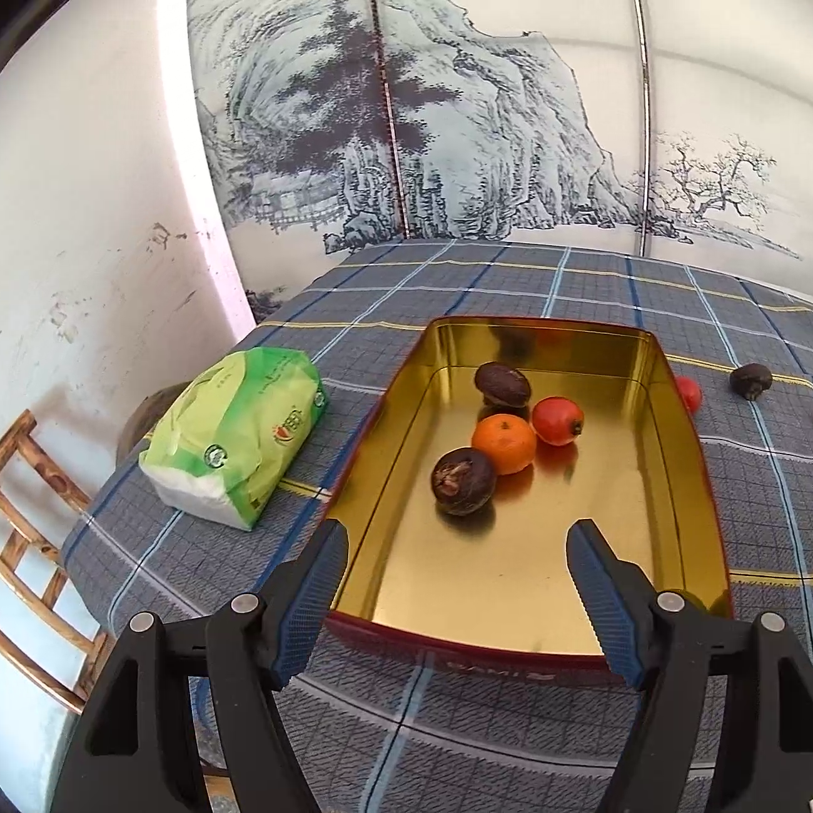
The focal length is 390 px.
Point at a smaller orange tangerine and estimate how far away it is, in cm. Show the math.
Pixel: (503, 443)
Edge pixels: (486, 418), (528, 466)
Size in pixels = √((528 − 486)² + (466 − 418)²) = 64 px
Physical size ≈ 3.7 cm
Depth = focal length × physical size ÷ size in pixels = 390 × 3.7 ÷ 64 = 22.5 cm
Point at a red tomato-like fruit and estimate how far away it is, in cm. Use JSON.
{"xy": [557, 420], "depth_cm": 22.8}
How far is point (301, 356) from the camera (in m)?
0.270
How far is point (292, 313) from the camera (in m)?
0.464
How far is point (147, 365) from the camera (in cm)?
69.6
